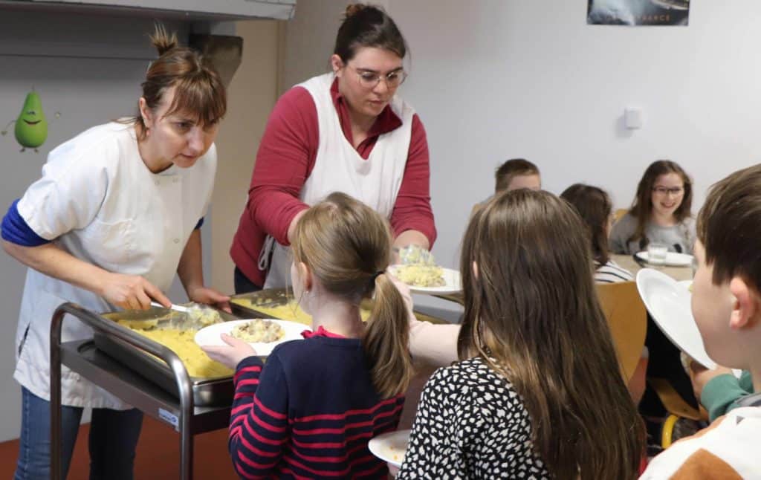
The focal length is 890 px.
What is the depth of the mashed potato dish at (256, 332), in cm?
179.4
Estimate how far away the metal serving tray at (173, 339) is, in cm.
174.9
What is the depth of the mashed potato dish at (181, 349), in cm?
177.8
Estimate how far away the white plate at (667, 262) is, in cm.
367.0
